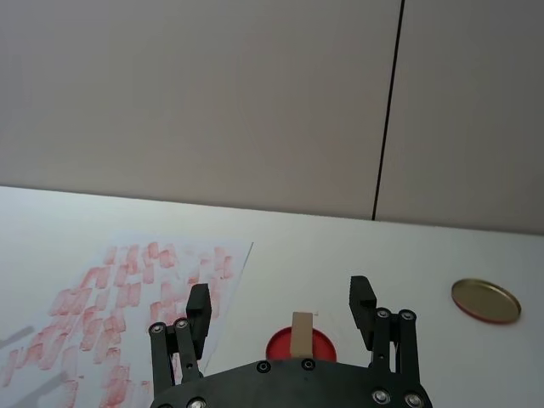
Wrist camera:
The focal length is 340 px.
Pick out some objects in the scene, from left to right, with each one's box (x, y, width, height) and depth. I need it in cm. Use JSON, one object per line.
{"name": "white paper sheet", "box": [0, 233, 252, 175], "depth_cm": 31.8}
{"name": "red round lid", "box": [266, 326, 71, 36], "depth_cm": 31.0}
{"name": "gold metal jar lid", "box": [451, 279, 71, 45], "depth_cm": 36.4}

